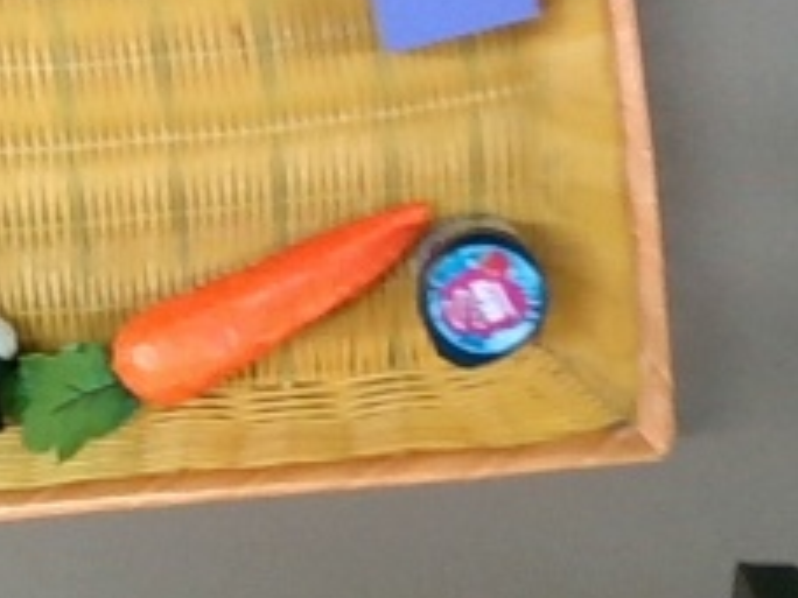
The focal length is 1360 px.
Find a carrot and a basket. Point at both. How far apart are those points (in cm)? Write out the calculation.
Carrot: at (215, 330), depth ~ 54.9 cm
Basket: at (145, 92), depth ~ 57.5 cm
Offset across the image ~ 10.3 cm
Depth offset = 57.5 - 54.9 = 2.6 cm
Straight-line distance = sqrt(offset across the image**2 + depth offset**2) = sqrt(10.3**2 + 2.6**2) = 10.6 cm
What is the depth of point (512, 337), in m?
0.50
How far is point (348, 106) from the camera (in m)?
0.58
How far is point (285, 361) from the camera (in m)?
0.58
